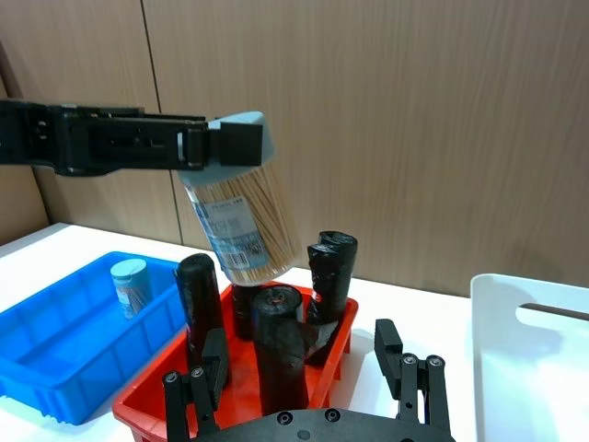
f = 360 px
Assess if pixel (157, 185) is at a larger distance from the camera than pixel (152, 414). Format: JSON
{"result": true}
Distance of pixel (299, 187) from the lens? I need it in millimetres. Format: JSON
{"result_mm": 618}
dist pixel (157, 185) to pixel (511, 342)? I need it in millimetres. Format: JSON
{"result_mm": 658}
Quick one: pixel (511, 342) or pixel (190, 51), which is farther out from the camera? Format: JSON
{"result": "pixel (190, 51)"}
Is it more than 1100 millimeters from the camera to pixel (478, 64)? Format: JSON
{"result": false}
How far from the camera would you say pixel (474, 27) is? I need it in millimetres. Format: JSON
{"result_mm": 440}
